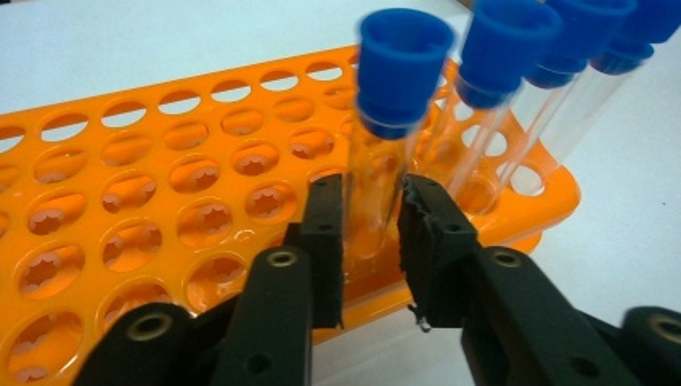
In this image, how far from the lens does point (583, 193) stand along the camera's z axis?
0.19 m

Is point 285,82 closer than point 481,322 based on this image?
No

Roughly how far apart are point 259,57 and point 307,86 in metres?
0.12

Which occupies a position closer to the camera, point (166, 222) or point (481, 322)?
point (481, 322)

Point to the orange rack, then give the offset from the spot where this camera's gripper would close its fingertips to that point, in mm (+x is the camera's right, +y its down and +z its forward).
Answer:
(163, 217), offset (-69, 1, 2)

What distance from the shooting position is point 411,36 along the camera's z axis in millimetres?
53

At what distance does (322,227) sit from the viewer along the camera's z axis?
0.08 meters

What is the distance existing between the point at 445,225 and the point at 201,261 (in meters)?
0.07

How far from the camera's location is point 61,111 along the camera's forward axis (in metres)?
0.14

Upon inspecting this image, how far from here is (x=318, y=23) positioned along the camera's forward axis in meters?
0.29

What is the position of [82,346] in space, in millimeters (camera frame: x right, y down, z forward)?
(-68, 40, 92)

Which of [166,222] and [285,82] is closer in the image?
[166,222]

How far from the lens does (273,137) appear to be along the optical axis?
13.9 centimetres

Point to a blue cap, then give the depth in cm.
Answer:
(402, 73), 4.7 cm

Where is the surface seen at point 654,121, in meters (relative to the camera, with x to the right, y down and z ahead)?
(0.207, -0.048, 0.228)

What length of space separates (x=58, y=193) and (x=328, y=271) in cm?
10.7

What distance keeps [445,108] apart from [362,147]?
21 mm

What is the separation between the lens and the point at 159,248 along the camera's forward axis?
11.1 centimetres

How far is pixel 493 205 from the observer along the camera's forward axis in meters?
0.12
